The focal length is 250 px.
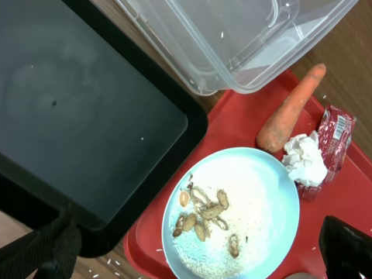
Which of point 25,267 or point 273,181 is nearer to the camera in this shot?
point 25,267

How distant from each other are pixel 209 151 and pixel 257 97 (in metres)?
0.093

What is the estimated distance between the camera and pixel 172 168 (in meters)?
0.269

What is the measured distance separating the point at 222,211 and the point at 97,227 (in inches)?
5.63

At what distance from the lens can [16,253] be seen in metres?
0.068

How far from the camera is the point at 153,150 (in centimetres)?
28.6

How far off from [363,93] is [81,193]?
41.6 centimetres

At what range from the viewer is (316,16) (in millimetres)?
243

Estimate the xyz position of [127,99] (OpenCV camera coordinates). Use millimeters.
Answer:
(-62, -43, 274)

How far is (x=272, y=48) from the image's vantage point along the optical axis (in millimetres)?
266

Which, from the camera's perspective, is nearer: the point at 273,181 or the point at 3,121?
the point at 3,121

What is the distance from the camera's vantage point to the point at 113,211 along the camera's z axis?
0.914 ft

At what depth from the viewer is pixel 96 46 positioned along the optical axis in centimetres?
26.1

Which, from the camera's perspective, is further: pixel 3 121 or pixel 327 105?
pixel 327 105

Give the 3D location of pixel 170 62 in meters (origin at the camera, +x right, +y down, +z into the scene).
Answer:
(-0.017, -0.086, 0.282)

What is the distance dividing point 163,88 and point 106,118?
6.8 cm

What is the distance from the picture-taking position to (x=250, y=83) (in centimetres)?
20.4

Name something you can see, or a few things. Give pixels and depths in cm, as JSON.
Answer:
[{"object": "plate", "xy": [262, 193], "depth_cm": 32.2}]
